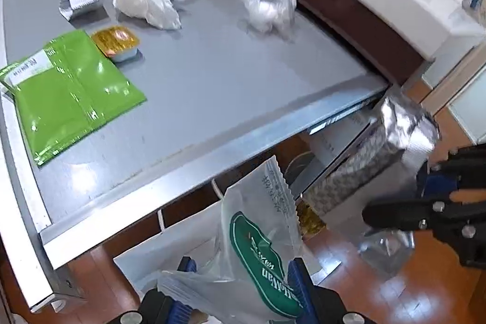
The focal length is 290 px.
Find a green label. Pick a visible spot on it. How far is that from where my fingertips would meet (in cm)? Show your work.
Where the fingertips would meet: at (240, 274), depth ≈ 13.1 cm
Green label: at (255, 251), depth ≈ 10.5 cm
Ahead = object depth − fingertip depth = 10.5 − 13.1 = -2.6 cm
Right of the fingertips ≈ 0.6 cm
Down from the fingertips ≈ -1.5 cm
Distance = √(ahead² + right² + down²) = √((-2.6)² + 0.6² + (-1.5)²) = 3.1 cm
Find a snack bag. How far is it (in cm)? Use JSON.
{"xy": [249, 211], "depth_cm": 11.7}
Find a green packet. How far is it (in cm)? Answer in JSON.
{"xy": [66, 89], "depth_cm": 17.3}
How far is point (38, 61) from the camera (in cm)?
16.6
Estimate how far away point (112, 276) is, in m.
0.78
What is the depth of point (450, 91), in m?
1.52
